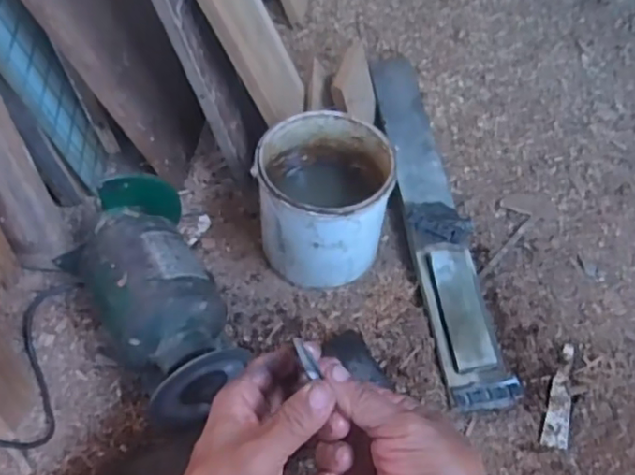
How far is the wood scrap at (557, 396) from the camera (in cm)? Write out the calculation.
Edge pixels: (564, 343), (555, 447)
Real span ≈ 13.3 cm
Span in pixels = sqrt((564 - 555)^2 + (447 - 343)^2) = 104 px
Focal length ≈ 600 px
Depth = focal length * real span / span in pixels = 600 * 13.3 / 104 = 76.7 cm
